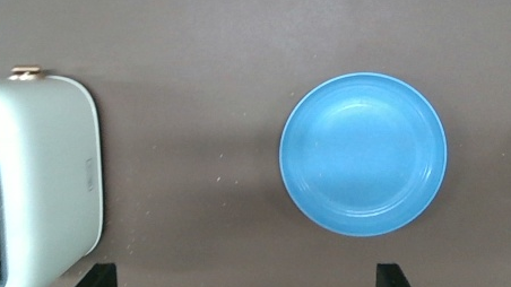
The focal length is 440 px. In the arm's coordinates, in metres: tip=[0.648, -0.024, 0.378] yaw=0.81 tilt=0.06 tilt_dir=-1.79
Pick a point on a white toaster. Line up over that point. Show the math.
White toaster: at (13, 181)
Where the gripper would land: (283, 120)
Gap right in the picture ≈ -0.242 m
Gap up in the picture ≈ -0.029 m
Picture right, in the arm's axes = (cos(yaw), sin(yaw)) = (cos(0.81), sin(0.81)) = (0.689, 0.724)
Picture up, in the arm's axes = (-sin(yaw), cos(yaw)) = (-0.724, 0.689)
Move = gap right × picture right + gap up × picture up = -0.242 × (0.689, 0.724) + (-0.029) × (-0.724, 0.689) = (-0.146, -0.195) m
Target = tip + move = (0.648, -0.024) + (-0.146, -0.195) = (0.502, -0.219) m
Distance to move = √((-0.146)² + (-0.195)²) = 0.244 m
Lined up before the move (within 0.02 m)? 0.244 ≥ 0.02, so no
